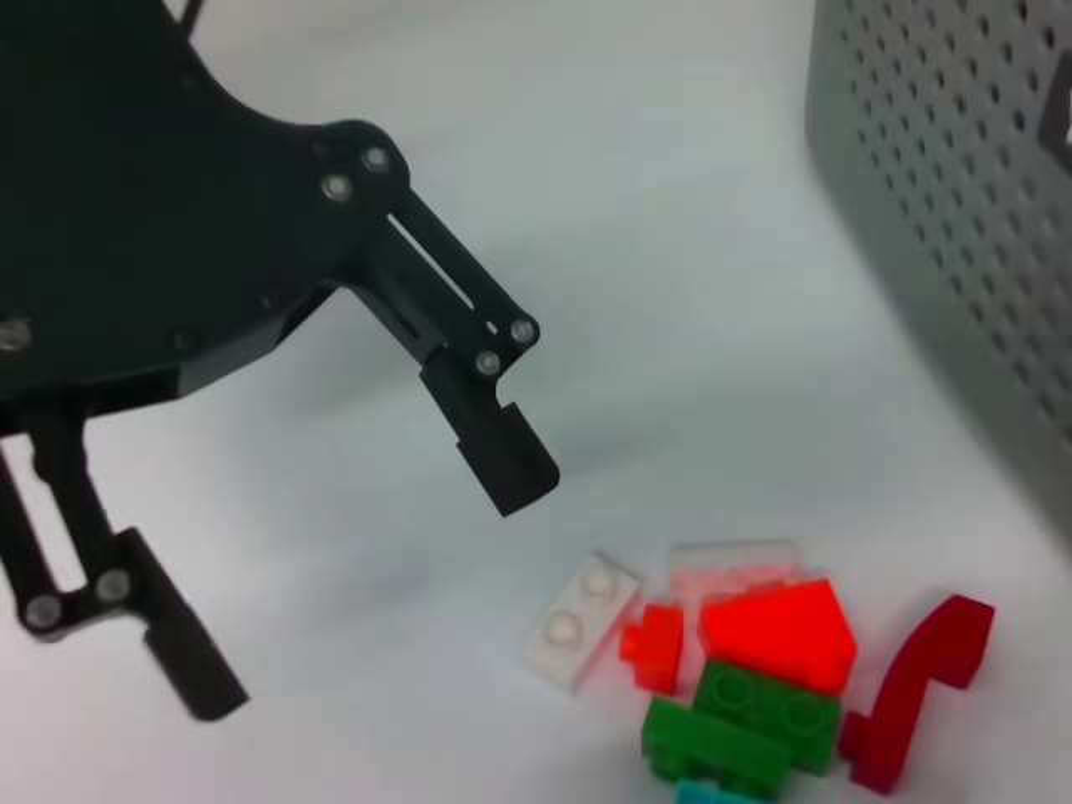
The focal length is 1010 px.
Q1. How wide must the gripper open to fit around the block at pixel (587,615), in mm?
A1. Just about 17 millimeters.

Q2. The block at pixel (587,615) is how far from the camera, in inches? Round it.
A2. Estimated at 10 inches.

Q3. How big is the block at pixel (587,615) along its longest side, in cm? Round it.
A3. Looks like 3 centimeters.

